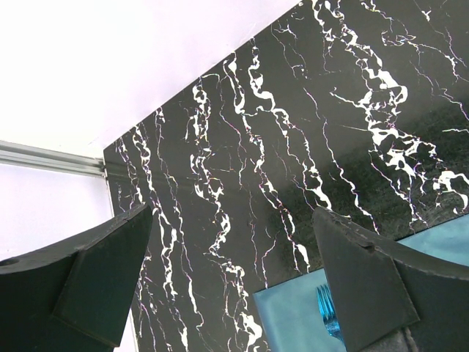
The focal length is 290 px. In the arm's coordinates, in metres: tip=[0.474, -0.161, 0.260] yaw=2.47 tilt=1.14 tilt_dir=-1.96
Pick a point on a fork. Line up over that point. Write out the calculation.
Fork: at (325, 300)
Where the gripper would land: (331, 228)
Error right in the picture ≈ -0.011 m
Error up in the picture ≈ -0.087 m
Picture right, in the arm's axes = (cos(yaw), sin(yaw)) = (cos(2.47), sin(2.47)) = (-0.783, 0.622)
Picture up, in the arm's axes = (-sin(yaw), cos(yaw)) = (-0.622, -0.783)
Move = error right × picture right + error up × picture up = -0.011 × (-0.783, 0.622) + (-0.087) × (-0.622, -0.783) = (0.063, 0.061) m
New position = tip + move = (0.474, -0.161) + (0.063, 0.061) = (0.537, -0.100) m
Length of the move = √(0.063² + 0.061²) = 0.088 m
Lined up already (within 0.02 m)? 0.088 ≥ 0.02, so no
